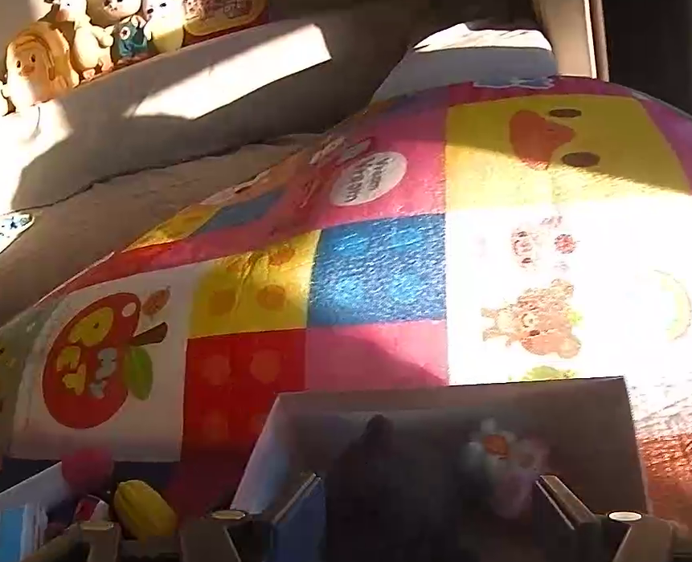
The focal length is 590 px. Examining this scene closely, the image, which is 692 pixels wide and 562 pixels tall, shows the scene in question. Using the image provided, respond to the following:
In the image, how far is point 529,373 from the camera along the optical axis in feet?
1.196

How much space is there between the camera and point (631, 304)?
0.367 meters

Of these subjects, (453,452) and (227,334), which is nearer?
(453,452)

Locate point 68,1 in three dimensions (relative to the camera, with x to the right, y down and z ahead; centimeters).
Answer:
(-84.5, -84.4, 151.7)

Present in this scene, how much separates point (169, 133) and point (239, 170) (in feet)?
1.116

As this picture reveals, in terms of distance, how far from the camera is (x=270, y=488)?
303mm

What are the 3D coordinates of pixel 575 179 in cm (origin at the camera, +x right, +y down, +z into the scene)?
(17.7, -8.3, 44.2)

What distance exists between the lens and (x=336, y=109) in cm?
132.1

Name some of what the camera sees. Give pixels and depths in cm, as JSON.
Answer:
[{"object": "small pastel toy", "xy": [505, 462], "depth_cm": 28.4}, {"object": "box", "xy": [624, 438], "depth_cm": 26.8}, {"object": "black plush", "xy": [393, 519], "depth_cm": 24.7}]

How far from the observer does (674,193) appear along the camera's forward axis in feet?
1.336

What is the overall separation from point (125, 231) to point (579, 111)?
2.816 feet

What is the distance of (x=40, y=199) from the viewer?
1.605 metres

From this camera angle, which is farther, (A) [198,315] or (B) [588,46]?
(B) [588,46]

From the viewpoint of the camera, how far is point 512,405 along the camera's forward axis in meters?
0.297

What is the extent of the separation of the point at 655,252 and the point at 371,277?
20.4 centimetres

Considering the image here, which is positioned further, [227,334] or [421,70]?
[421,70]

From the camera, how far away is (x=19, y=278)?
1.105 m

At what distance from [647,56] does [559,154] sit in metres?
0.752
